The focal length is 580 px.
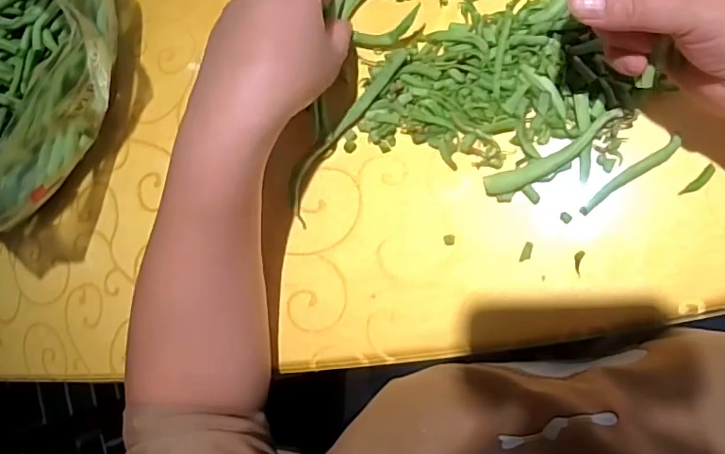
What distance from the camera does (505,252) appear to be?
339mm

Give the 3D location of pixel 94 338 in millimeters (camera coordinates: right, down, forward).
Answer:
(-223, 89, 434)

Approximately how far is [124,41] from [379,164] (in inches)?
9.87

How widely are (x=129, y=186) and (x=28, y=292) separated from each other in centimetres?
15.2

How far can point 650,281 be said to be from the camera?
1.022 feet

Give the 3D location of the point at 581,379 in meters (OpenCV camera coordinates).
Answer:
(0.109, 0.078, 0.270)

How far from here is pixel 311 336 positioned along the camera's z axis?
379 mm

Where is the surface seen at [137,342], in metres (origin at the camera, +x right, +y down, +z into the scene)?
(-0.135, 0.067, 0.321)

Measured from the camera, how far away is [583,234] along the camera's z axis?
1.061ft

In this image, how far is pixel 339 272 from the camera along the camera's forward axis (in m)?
0.38

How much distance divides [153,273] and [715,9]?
31.4 centimetres

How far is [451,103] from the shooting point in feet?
1.13

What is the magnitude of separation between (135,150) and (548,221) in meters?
0.31

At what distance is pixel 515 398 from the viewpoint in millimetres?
278

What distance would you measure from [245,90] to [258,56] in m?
0.02

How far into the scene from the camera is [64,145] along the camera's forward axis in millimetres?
393

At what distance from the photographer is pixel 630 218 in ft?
1.03

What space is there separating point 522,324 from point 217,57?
235 mm
